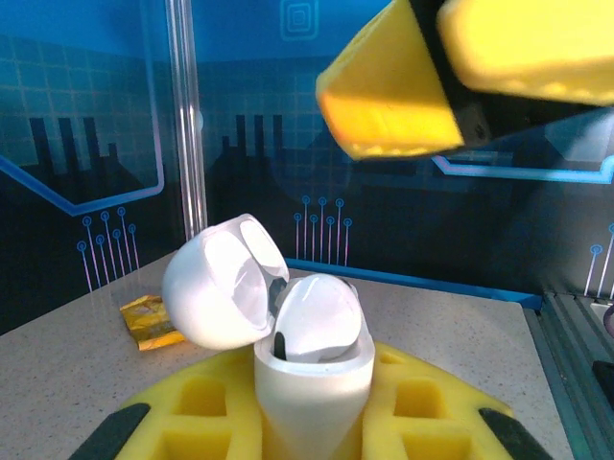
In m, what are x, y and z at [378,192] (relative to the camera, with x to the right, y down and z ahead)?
(0.138, -0.072, 0.719)

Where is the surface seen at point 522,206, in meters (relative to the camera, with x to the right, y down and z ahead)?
(0.368, -0.039, 0.634)

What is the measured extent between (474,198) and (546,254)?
6.03 inches

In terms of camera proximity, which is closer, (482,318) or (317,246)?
(482,318)

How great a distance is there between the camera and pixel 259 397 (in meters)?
0.06

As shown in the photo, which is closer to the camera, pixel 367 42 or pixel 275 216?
pixel 367 42

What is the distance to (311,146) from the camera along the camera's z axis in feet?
2.44

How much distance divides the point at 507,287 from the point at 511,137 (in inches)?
10.48

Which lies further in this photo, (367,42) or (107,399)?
(107,399)

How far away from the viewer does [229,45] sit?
0.75 metres

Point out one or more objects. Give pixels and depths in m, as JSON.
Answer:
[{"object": "case", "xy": [313, 383], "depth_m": 0.056}]

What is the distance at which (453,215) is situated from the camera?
26.75 inches

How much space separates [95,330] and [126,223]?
0.24m

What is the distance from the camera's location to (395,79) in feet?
0.39

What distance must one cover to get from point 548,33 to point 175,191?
2.738ft

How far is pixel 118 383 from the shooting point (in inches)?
16.93

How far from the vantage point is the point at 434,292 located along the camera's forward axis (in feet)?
2.13

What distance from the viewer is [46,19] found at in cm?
54.1
